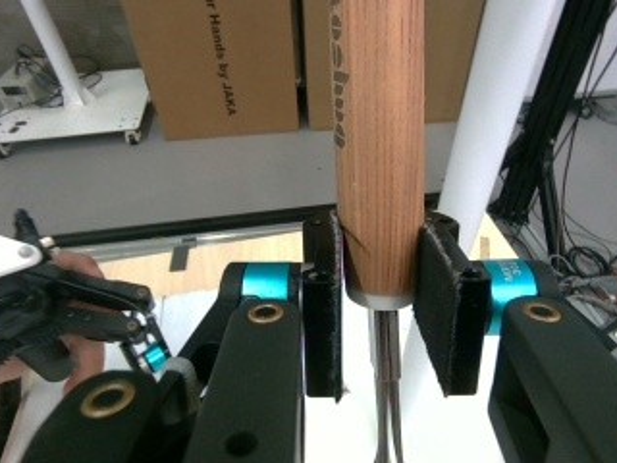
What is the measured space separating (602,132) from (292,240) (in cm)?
205.6

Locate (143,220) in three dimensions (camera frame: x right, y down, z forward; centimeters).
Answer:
(-60.9, -3.9, 159.2)

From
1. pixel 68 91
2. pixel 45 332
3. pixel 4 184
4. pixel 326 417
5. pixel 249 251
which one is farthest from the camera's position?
pixel 68 91

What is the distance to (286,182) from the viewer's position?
1721 mm

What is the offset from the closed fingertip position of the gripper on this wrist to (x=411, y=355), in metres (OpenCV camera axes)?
(0.047, 0.069, 0.139)

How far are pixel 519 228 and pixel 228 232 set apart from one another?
42.15 inches

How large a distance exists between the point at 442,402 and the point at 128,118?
1943 millimetres

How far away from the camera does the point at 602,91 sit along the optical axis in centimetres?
207.9

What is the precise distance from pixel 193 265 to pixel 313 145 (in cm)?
141.9

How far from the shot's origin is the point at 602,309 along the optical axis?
1.198 m

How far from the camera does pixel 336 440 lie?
1.209 feet

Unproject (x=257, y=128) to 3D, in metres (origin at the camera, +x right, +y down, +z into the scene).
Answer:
(-0.234, -0.480, 1.968)

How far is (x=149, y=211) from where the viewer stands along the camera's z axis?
1.632 m

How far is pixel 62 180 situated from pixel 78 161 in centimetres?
13.7

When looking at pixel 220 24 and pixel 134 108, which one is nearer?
pixel 220 24

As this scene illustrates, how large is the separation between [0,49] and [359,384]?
8.719 feet

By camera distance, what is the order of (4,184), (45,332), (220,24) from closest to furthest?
(45,332), (220,24), (4,184)

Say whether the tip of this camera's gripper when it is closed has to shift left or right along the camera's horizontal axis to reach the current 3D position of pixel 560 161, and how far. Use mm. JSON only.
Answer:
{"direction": "right", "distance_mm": 1112}

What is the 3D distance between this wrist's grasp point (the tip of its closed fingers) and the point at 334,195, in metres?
1.543

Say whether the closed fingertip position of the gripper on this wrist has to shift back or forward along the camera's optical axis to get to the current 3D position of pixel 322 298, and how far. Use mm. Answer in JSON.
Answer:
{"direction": "back", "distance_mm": 37}

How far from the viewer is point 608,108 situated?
6.892 feet

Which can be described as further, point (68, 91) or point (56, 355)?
point (68, 91)

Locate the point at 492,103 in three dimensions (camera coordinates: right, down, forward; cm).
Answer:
(5.9, -4.1, 13.1)

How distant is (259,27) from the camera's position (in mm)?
1666

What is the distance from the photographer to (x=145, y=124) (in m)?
2.096

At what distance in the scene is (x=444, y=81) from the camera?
1.919m

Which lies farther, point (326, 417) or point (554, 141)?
point (554, 141)
